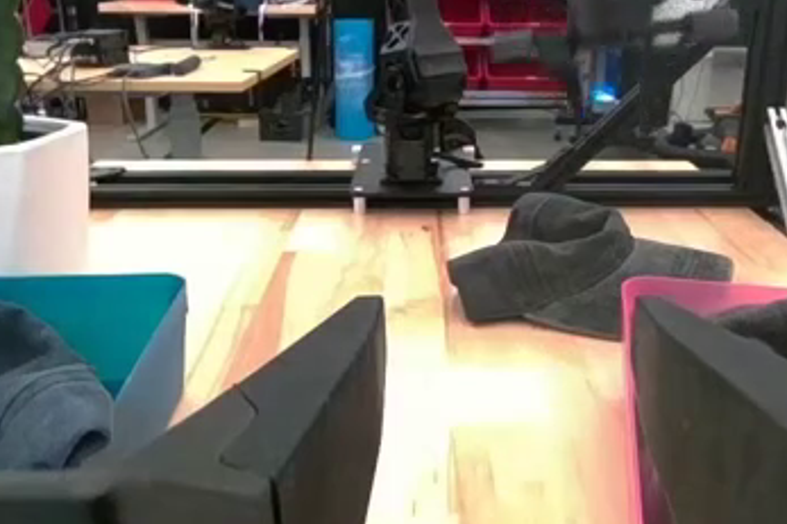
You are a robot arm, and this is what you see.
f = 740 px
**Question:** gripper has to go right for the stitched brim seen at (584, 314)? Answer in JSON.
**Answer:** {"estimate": true}

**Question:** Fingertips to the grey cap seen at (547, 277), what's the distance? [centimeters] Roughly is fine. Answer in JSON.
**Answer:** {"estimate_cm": 45}

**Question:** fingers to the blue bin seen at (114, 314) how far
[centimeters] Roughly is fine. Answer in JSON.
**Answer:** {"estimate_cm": 40}

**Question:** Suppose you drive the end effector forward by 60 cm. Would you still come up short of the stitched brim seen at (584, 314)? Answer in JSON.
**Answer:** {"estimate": false}

